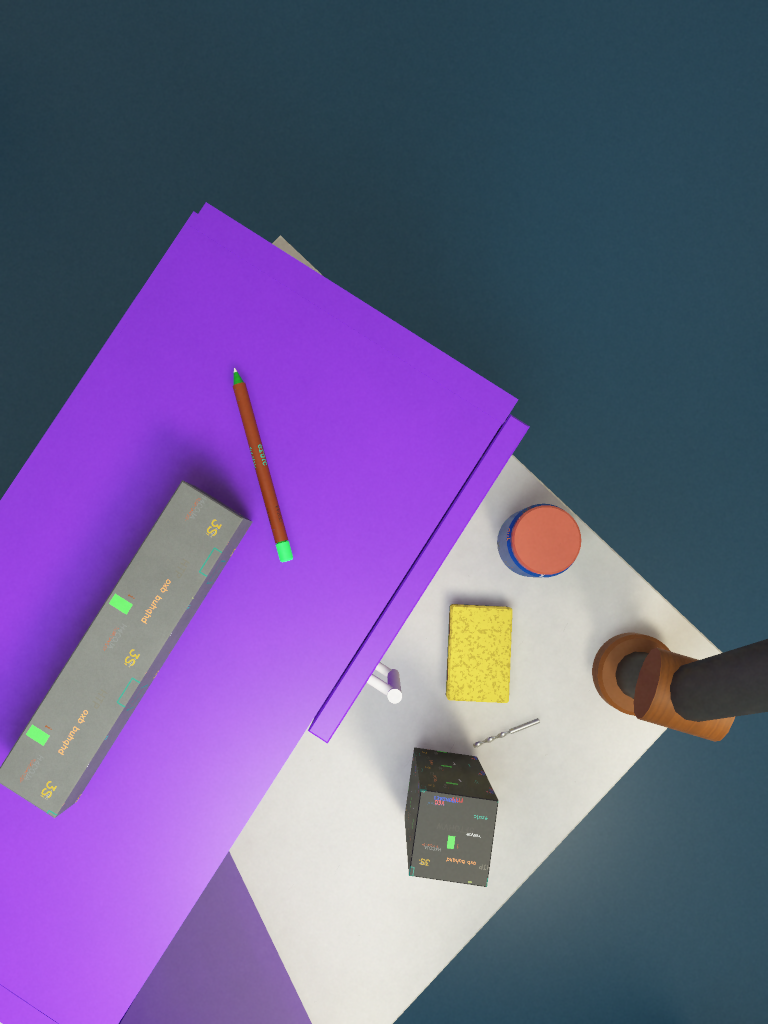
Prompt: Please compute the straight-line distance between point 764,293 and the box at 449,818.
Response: 151.5 centimeters

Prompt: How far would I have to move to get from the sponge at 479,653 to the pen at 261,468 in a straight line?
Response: 49.7 centimeters

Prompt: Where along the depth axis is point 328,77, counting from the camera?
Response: 199.2 centimeters

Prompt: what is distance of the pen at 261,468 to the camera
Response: 57.2 centimeters

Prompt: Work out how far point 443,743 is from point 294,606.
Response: 50.2 centimeters

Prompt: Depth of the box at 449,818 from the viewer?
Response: 82.5 centimeters

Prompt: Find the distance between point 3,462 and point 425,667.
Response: 124.8 centimeters

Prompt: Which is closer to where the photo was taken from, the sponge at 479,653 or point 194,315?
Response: Point 194,315

